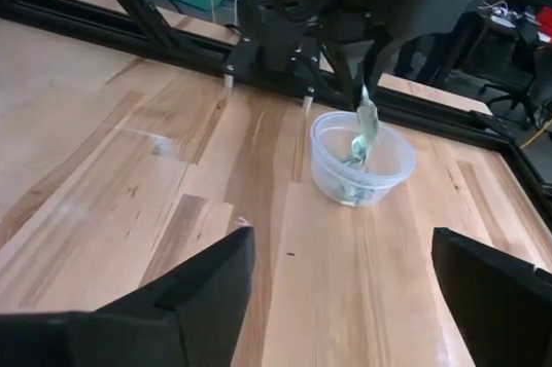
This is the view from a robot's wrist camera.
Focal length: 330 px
sideways move to the bin @ (394, 166) = 2.6 inches right
fingertip approach offset of the bin @ (394, 166) = 8.8 inches
